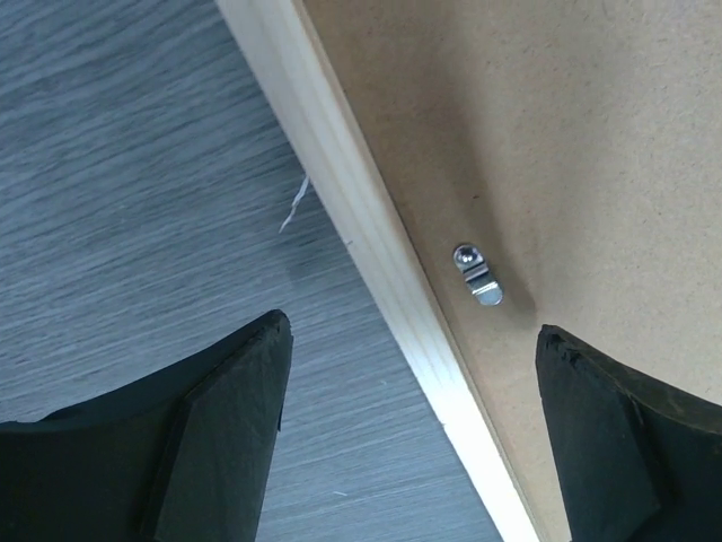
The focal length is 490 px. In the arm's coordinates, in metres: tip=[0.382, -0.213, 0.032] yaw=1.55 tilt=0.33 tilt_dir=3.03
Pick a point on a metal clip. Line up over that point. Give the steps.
Metal clip: pixel (469, 260)
Where the gripper would land: (414, 326)
Error right in the picture ≈ 0.018 m
Error up in the picture ≈ 0.017 m
Picture right, in the arm's axes = (cos(yaw), sin(yaw)) = (cos(1.55), sin(1.55)) = (0.021, 1.000)
Picture up, in the arm's axes = (-sin(yaw), cos(yaw)) = (-1.000, 0.021)
Move = error right × picture right + error up × picture up = 0.018 × (0.021, 1.000) + 0.017 × (-1.000, 0.021) = (-0.017, 0.018) m
Target = tip + move = (0.382, -0.213) + (-0.017, 0.018) = (0.365, -0.195) m
Distance to move = √((-0.017)² + 0.018²) = 0.025 m
Lined up before the move (within 0.02 m)? 0.025 ≥ 0.02, so no
